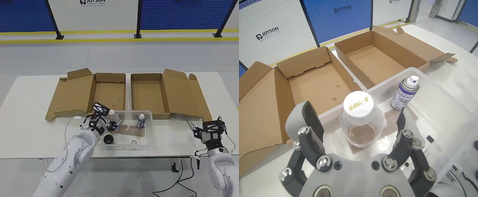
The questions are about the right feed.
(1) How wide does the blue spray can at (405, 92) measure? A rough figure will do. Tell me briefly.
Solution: Something like 0.04 meters.
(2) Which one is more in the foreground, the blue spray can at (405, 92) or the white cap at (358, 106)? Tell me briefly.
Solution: Going with the white cap.
